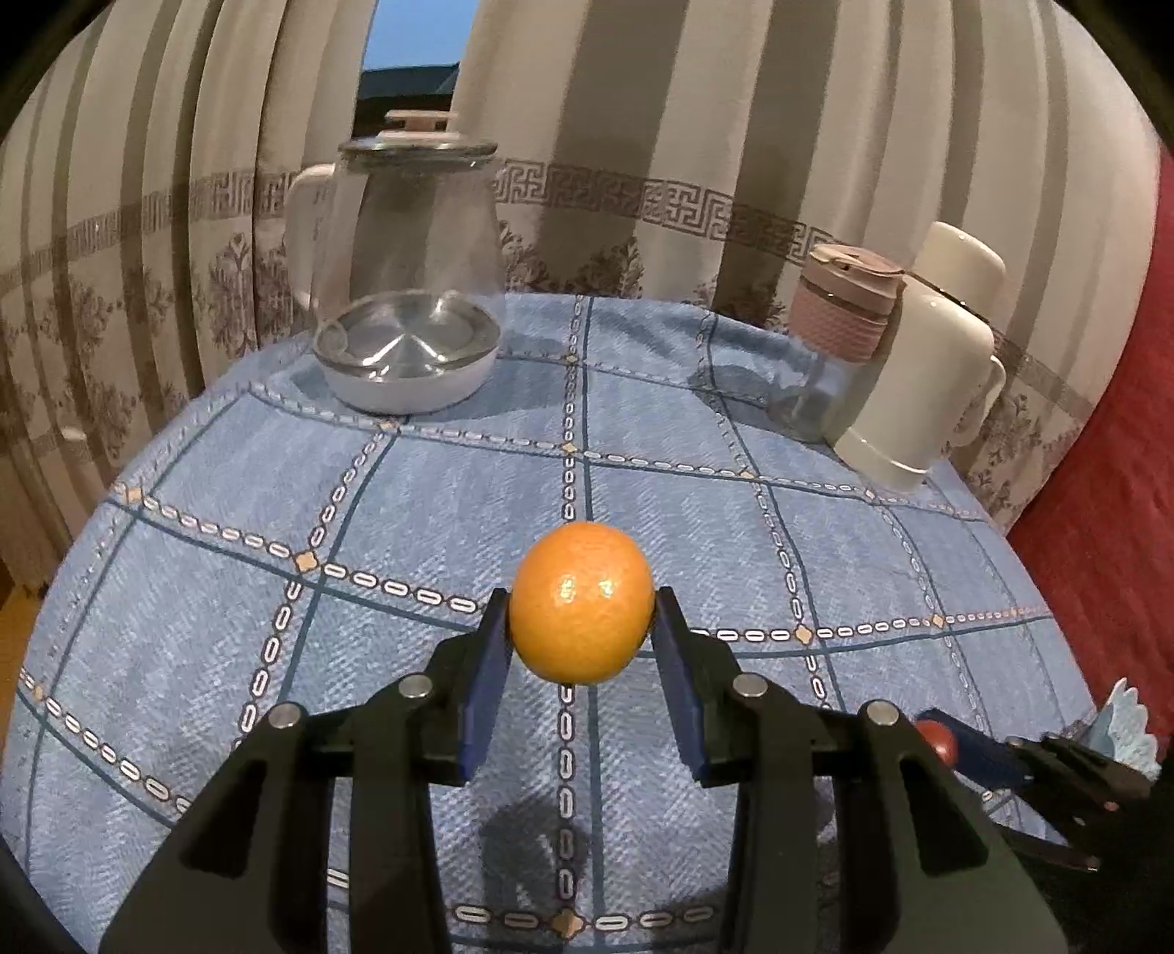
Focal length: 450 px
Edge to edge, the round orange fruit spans 3.5 cm.
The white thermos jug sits 28.0 cm from the camera.
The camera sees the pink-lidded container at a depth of 28.2 cm.
